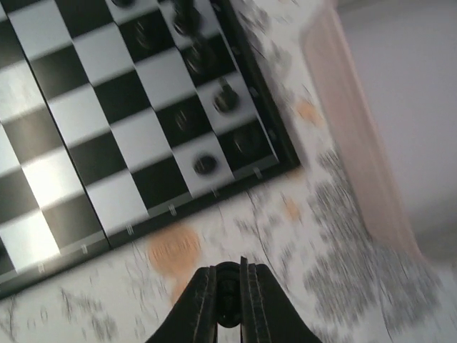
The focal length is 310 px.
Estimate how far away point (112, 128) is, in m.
0.207
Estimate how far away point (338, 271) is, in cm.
23.2
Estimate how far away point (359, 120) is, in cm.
18.5
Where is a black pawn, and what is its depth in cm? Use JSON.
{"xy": [227, 96], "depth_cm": 20.8}
